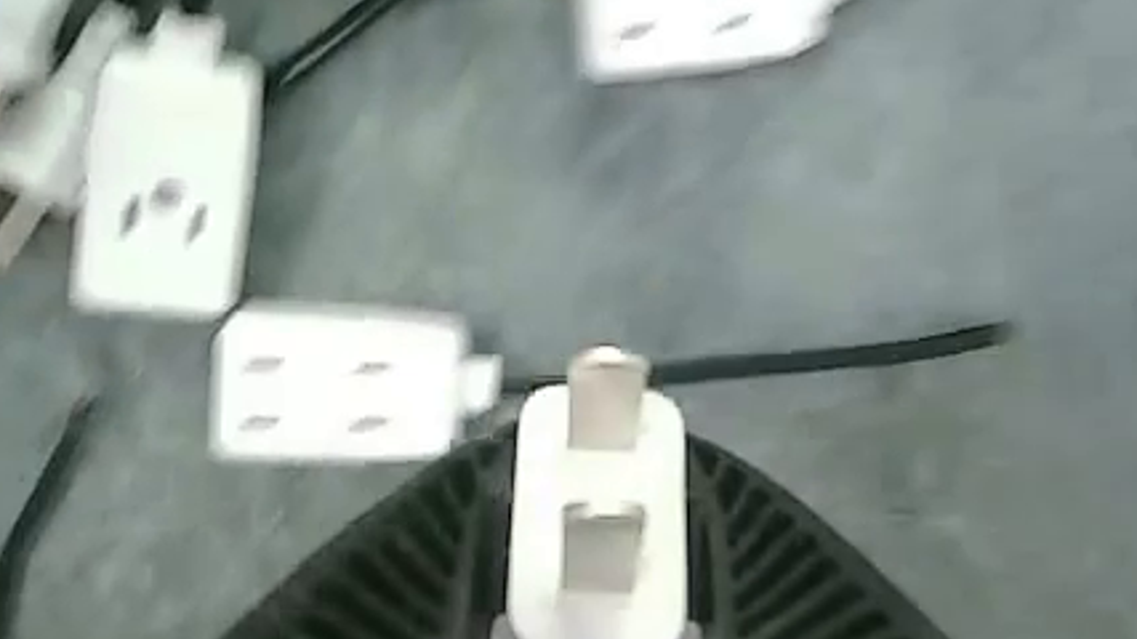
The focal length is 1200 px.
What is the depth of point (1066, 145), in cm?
29.6
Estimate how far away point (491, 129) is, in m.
0.27
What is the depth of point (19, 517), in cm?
25.8
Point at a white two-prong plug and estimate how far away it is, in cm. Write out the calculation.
Location: (600, 440)
Edges: (512, 517), (685, 517)
Size in pixels = 685 − 512 = 173 px
Real size ≈ 1.7 cm
Distance = focal length × real size / size in pixels = 1200 × 1.7 / 173 = 11.8 cm
